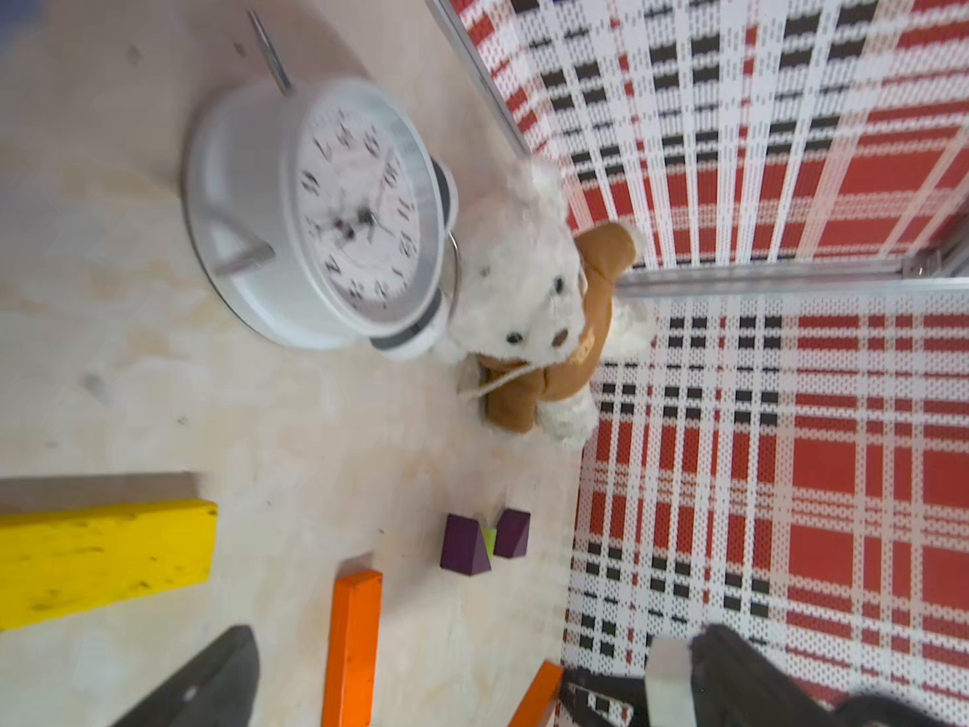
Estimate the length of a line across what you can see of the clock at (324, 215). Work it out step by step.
True size ~ 12.4 cm
Opposite edges: (185, 208), (452, 222)
Size in pixels = sqrt((452 - 185)**2 + (222 - 208)**2) = 267 px
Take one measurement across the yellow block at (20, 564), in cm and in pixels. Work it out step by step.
True size ~ 3.1 cm
Opposite edges: (9, 516), (34, 623)
Size in pixels = sqrt((34 - 9)**2 + (623 - 516)**2) = 110 px
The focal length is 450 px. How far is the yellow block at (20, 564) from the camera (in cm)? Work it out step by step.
Depth = focal length * true size / size in pixels = 450 * 3.1 / 110 = 12.7 cm
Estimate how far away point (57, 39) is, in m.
0.142
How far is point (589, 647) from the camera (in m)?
0.727
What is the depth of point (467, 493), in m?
0.399
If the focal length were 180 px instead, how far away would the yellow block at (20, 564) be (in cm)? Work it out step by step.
Depth = focal length * true size / size in pixels = 180 * 3.1 / 110 = 5.1 cm
